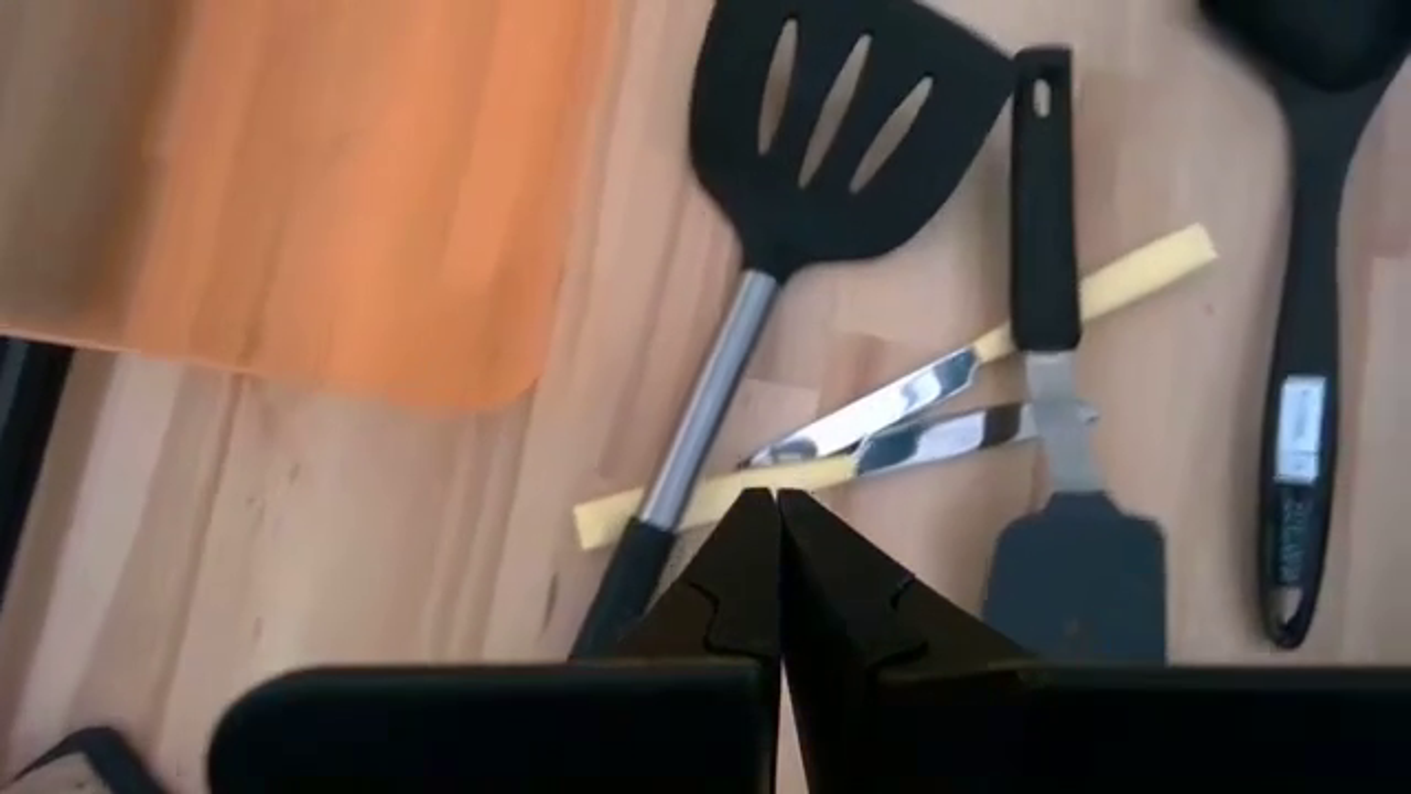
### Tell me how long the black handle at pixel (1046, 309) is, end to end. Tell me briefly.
Maybe 4.7 inches.

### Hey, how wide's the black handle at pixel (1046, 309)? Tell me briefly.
About 0.9 inches, judging by the image.

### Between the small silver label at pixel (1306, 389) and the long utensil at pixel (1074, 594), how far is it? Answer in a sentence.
My estimate is 5.1 inches.

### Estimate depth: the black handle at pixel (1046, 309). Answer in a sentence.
The camera is 10.8 inches from the black handle at pixel (1046, 309).

